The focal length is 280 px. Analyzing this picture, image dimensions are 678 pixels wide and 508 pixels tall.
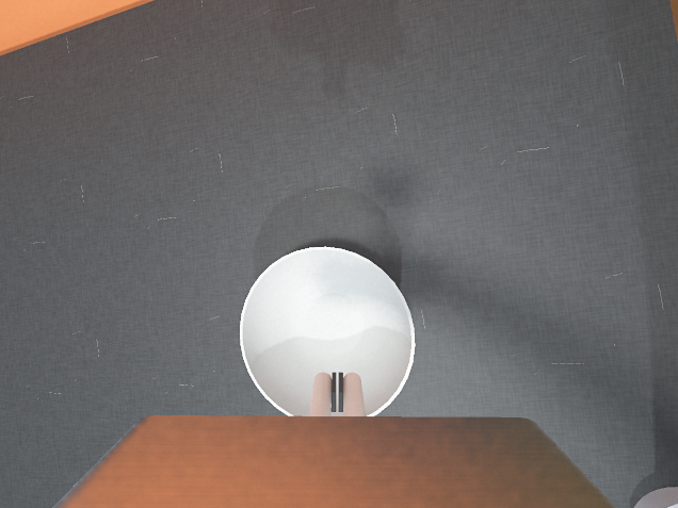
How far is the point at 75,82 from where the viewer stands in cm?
41.2

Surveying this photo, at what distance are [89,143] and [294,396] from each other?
1.520 feet

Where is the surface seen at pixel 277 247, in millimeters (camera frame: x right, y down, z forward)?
(-78, -7, 348)

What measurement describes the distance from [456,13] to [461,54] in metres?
0.048

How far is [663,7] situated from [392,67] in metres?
0.266

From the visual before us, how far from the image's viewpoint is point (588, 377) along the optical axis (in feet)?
0.929

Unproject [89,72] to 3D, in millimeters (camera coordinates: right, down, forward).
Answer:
(-369, -267, 408)

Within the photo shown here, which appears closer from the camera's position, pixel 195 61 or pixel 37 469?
pixel 195 61

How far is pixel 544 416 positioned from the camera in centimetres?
29.0

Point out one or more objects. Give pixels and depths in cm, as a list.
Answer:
- bowl (326, 329): 33.1 cm

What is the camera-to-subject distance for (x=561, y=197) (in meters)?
0.290

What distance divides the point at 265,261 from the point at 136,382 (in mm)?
257

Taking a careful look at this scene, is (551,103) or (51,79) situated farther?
(51,79)

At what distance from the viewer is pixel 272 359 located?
1.025ft

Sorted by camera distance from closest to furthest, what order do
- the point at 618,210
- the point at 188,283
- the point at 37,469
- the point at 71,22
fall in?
the point at 618,210 < the point at 188,283 < the point at 37,469 < the point at 71,22

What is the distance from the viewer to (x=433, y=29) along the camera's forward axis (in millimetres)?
317

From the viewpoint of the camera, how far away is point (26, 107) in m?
0.429

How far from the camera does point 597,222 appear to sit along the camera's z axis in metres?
0.284
